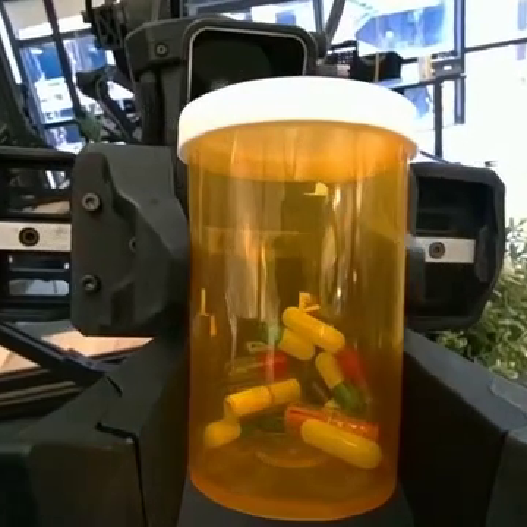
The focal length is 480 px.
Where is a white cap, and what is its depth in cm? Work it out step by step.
Pixel: (275, 100)
Edge pixels: (179, 122), (411, 104)
Span in the image = √((411 − 179)² + (122 − 104)²) = 233 px
Physical span ≈ 4.0 cm
Distance from the camera = focal length × physical span ÷ span in the image = 480 × 4.0 ÷ 233 = 8.2 cm
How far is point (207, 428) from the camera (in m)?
0.083
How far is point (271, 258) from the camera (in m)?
0.078
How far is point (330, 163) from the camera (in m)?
0.076
